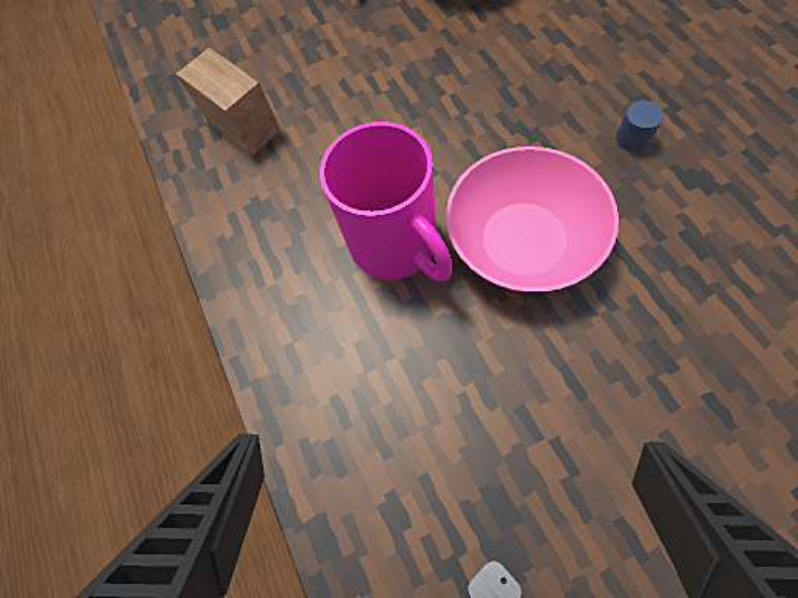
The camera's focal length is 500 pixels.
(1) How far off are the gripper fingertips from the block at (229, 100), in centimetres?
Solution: About 38.1 cm
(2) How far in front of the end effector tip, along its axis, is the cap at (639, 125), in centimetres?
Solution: About 31.9 cm
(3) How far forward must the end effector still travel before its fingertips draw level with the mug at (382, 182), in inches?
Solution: About 11.7 in
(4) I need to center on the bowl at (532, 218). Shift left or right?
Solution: Right
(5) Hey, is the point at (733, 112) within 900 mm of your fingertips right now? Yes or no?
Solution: Yes
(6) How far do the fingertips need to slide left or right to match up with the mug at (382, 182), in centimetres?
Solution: 2.9 cm to the left
